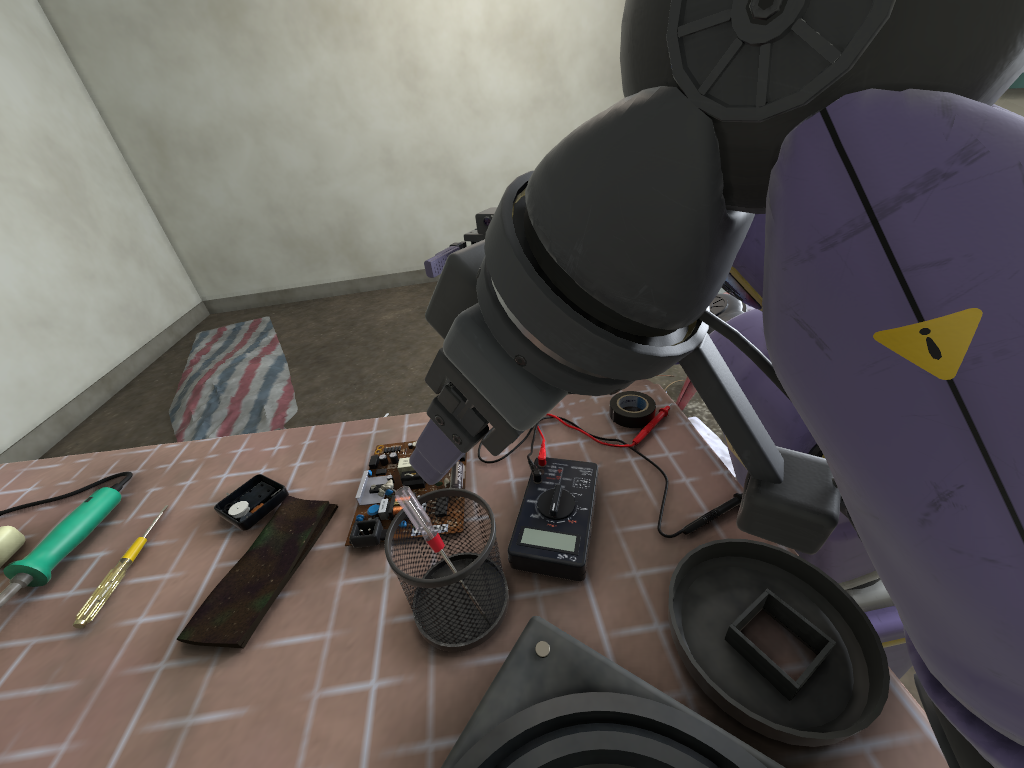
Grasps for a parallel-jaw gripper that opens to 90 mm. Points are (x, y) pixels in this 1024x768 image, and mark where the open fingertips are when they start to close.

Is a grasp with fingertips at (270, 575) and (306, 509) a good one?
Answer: No

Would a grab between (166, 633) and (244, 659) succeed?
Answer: No

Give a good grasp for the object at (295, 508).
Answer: [[235, 559], [306, 569]]

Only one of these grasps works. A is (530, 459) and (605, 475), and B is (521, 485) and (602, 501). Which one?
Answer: B

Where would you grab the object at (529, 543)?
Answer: [[515, 503], [603, 514]]

